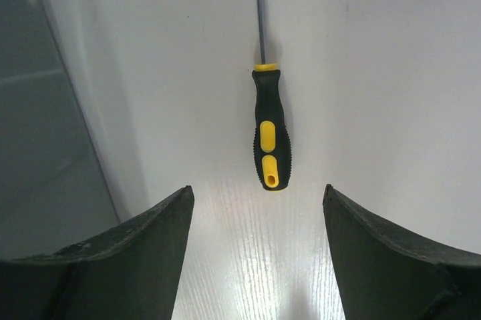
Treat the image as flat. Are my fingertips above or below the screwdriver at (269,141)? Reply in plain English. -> The fingertips appear below the screwdriver at (269,141) in the image.
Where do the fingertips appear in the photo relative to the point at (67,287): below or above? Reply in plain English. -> The fingertips appear above the point at (67,287) in the photo.
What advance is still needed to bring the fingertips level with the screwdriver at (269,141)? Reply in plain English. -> The fingertips would draw level with the screwdriver at (269,141) after a forward move of 0.07 metres.
